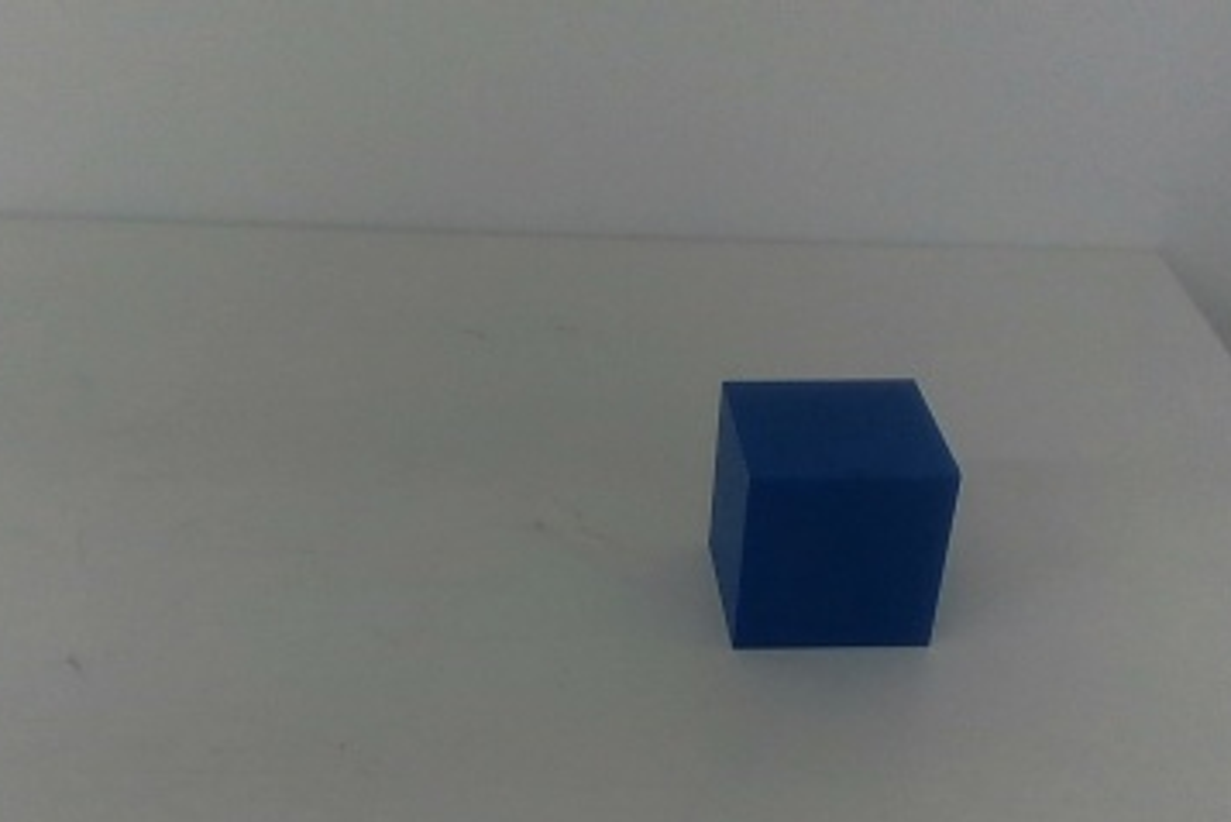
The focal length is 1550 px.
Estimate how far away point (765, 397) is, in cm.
40.4
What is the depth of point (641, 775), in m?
0.357
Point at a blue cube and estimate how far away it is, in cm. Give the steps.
Pixel: (830, 514)
Opposite edges: (833, 383), (833, 644)
Size in the image = 644 - 383 = 261 px
True size ≈ 6.8 cm
Distance from the camera = focal length × true size / size in the image = 1550 × 6.8 / 261 = 40.4 cm
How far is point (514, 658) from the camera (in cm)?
39.4
